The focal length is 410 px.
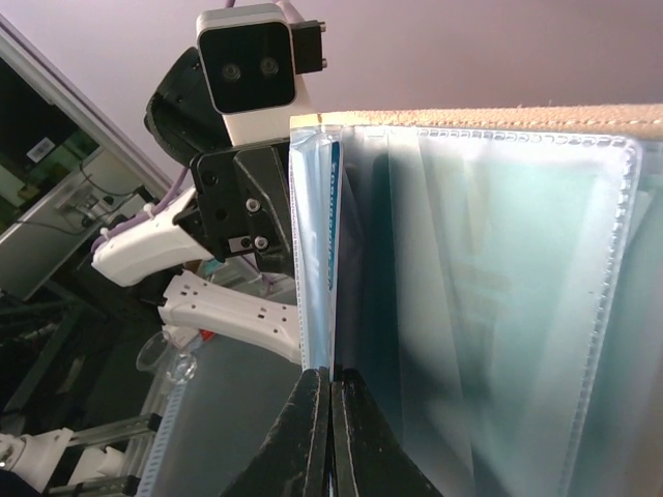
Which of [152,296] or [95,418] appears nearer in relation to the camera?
[152,296]

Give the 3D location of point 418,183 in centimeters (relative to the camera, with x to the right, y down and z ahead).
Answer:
(2.1, -1.4, 9.5)

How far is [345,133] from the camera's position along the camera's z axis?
0.102 metres

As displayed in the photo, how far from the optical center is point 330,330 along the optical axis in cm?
10.4

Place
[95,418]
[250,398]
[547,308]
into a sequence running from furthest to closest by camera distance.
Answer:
[95,418] → [250,398] → [547,308]

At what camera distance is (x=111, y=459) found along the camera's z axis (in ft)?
2.631

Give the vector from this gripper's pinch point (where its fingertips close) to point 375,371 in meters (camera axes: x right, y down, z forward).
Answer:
(0.013, 0.002, 0.021)

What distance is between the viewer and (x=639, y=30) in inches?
21.17

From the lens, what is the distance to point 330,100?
2.066 ft

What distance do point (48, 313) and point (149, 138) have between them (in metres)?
3.384

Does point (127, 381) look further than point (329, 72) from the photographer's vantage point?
Yes

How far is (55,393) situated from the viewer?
289.4 centimetres

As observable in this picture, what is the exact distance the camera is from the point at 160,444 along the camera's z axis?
2.512ft

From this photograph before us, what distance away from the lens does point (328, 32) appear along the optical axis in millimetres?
563

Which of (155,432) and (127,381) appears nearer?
(155,432)

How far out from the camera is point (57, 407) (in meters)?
2.639

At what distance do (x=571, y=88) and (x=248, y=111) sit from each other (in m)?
0.574

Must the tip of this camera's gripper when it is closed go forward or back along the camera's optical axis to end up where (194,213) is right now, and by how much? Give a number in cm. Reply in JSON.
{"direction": "forward", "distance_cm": 25.1}

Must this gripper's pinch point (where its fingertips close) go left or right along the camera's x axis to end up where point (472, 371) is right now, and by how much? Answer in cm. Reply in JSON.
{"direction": "right", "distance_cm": 3.5}

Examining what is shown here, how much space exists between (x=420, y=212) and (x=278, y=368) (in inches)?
26.72

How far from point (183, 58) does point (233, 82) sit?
0.277ft

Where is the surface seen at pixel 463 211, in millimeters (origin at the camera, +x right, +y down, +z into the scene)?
(30, -7, 90)

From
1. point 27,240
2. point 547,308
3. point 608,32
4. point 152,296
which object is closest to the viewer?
point 547,308

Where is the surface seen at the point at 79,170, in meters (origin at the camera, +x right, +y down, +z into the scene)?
(-0.513, -0.155, 0.830)

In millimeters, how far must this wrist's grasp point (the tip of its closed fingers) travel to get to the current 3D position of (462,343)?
34

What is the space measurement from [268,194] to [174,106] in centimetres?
13.9

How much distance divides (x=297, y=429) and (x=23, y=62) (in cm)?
76.8
